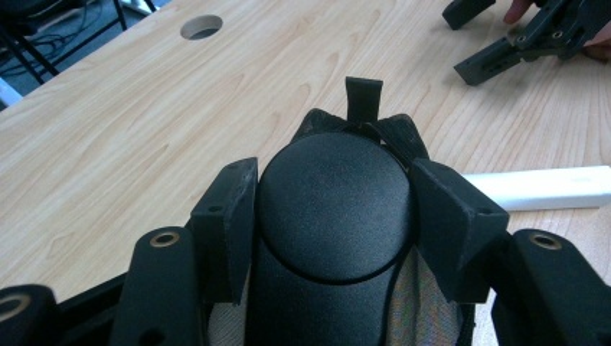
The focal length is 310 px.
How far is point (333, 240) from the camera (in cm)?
8.8
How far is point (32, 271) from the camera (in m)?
0.209
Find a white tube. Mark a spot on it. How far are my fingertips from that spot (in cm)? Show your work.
Where the fingertips would meet: at (332, 194), depth ~ 11.4 cm
White tube: at (567, 188), depth ~ 17.8 cm
Forward = object depth - fingertip depth = 17.8 - 11.4 = 6.4 cm
Right of the fingertips ~ 14.0 cm
Down from the fingertips ~ 0.1 cm
Straight-line distance = sqrt(forward**2 + right**2 + down**2) = sqrt(6.4**2 + 14.0**2 + 0.1**2) = 15.4 cm
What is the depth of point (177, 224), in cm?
21.7
